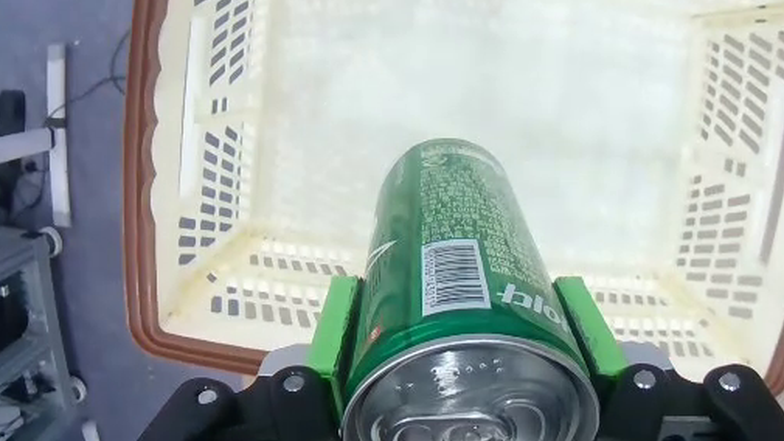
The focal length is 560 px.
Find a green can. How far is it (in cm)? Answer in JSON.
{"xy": [461, 284], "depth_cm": 11.1}
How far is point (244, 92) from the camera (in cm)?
41.1
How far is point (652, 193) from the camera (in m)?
0.461
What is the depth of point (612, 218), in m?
0.463
